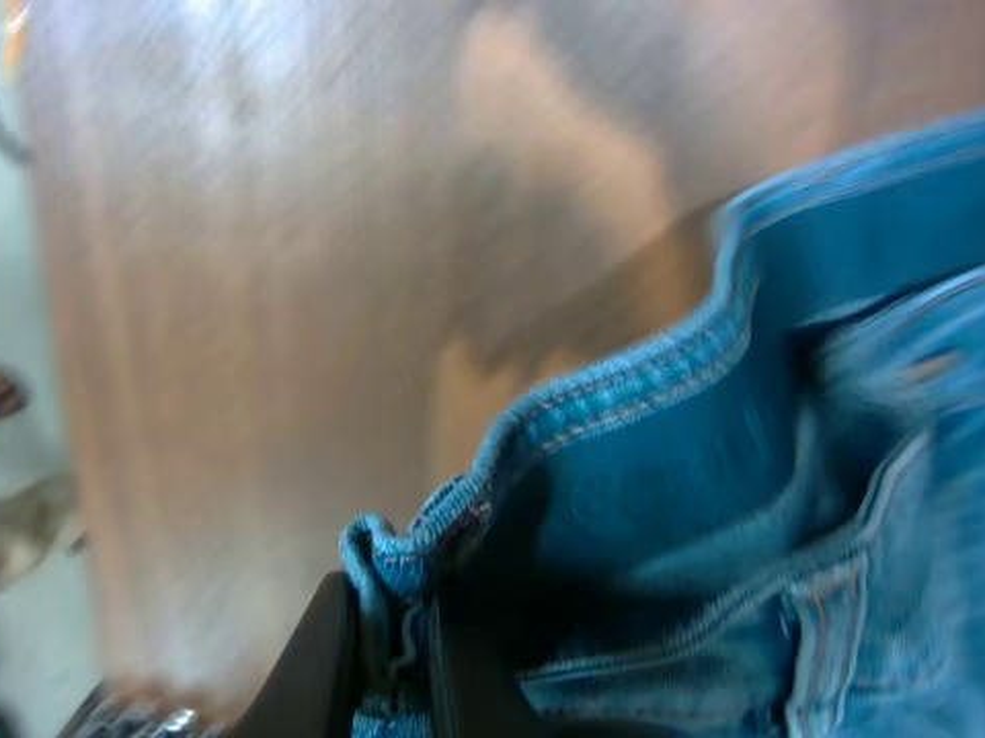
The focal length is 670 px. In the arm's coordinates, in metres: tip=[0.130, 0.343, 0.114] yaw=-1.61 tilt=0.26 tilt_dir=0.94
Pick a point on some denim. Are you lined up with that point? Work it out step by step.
Denim: pixel (864, 355)
Spot straight below the gripper: (483, 361)
Error right in the picture ≈ 0.102 m
Error up in the picture ≈ 0.013 m
Picture right, in the arm's axes = (cos(yaw), sin(yaw)) = (cos(-1.61), sin(-1.61)) = (-0.039, -0.999)
Picture up, in the arm's axes = (-sin(yaw), cos(yaw)) = (0.999, -0.039)
Move = error right × picture right + error up × picture up = 0.102 × (-0.039, -0.999) + 0.013 × (0.999, -0.039) = (0.009, -0.102) m
New position = tip + move = (0.130, 0.343) + (0.009, -0.102) = (0.139, 0.241) m
Length of the move = √(0.009² + (-0.102)²) = 0.102 m
Lined up (within 0.02 m)? 0.102 ≥ 0.02, so no
